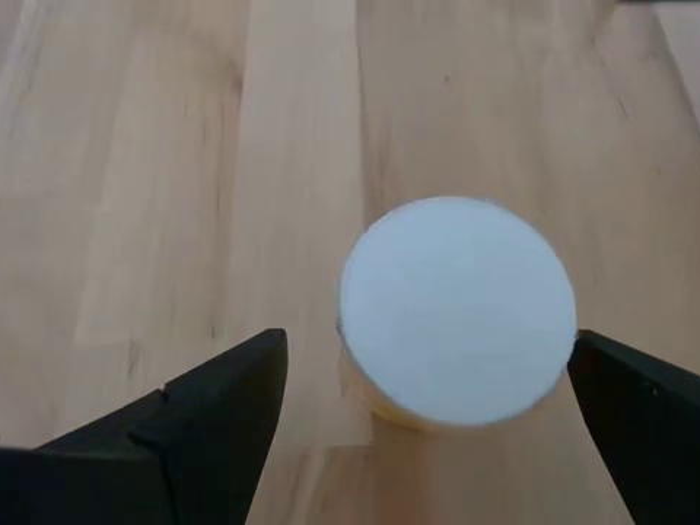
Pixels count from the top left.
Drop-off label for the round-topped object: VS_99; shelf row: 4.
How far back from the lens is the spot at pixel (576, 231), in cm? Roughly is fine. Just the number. 16
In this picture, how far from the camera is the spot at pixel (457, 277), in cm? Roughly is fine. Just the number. 9
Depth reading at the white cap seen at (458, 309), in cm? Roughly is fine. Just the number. 8
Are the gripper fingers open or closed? Open, apart
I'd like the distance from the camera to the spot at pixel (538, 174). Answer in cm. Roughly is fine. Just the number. 17
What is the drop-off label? The drop-off label is VS_99.
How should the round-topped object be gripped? Gently, by its sides
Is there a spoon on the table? No, there is no spoon in view.
